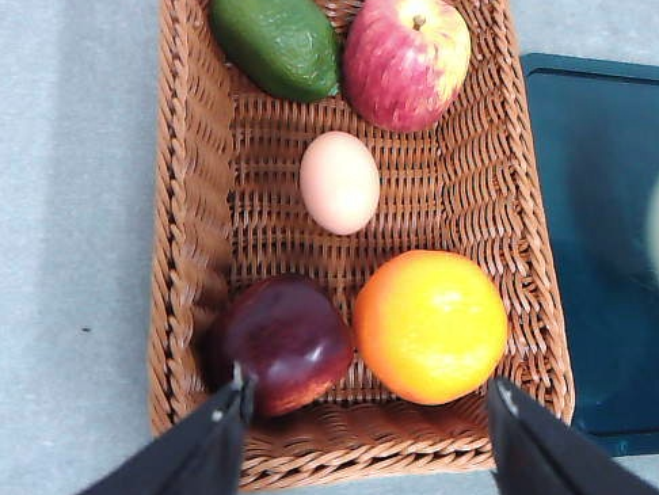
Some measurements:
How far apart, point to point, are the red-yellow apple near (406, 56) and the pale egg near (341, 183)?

7.5 cm.

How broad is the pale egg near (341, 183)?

4.3 cm.

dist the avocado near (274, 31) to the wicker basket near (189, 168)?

9.0 cm.

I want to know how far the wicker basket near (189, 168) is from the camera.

29.9 cm.

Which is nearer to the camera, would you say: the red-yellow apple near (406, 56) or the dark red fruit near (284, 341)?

The dark red fruit.

